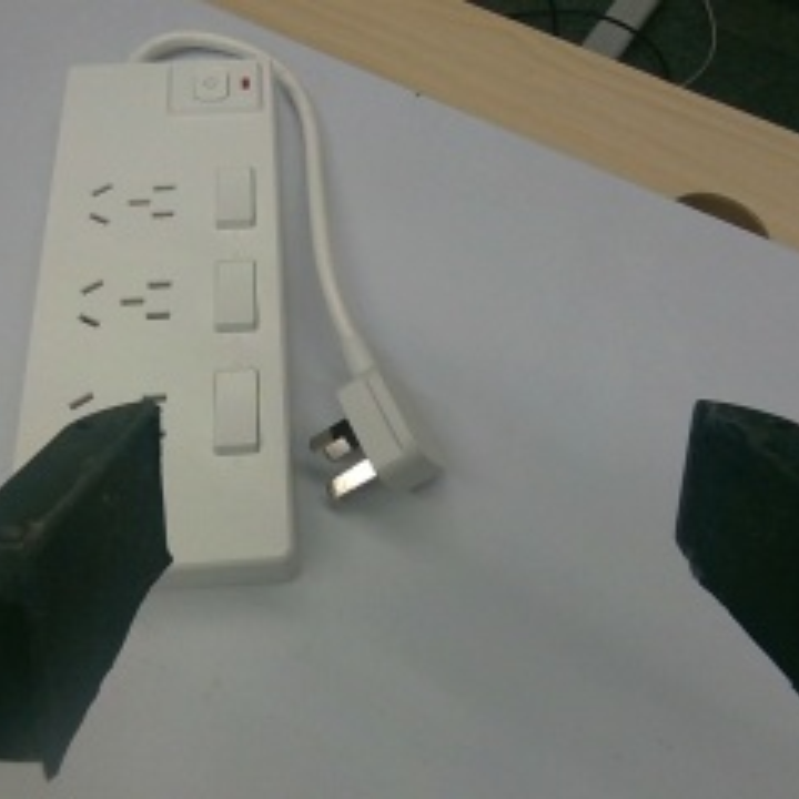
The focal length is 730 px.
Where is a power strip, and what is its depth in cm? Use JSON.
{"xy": [158, 311], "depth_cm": 24.8}
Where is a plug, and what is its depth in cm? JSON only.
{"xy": [377, 441], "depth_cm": 22.1}
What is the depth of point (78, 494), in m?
0.07
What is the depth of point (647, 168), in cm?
34.4
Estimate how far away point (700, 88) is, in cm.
121.0
